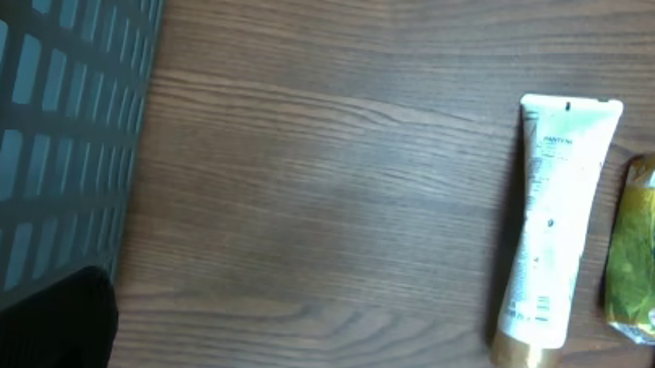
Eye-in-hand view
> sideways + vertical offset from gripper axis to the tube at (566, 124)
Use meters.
0.138 meters to the right, 0.111 meters down.
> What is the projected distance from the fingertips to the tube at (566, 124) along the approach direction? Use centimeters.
28.3 centimeters.
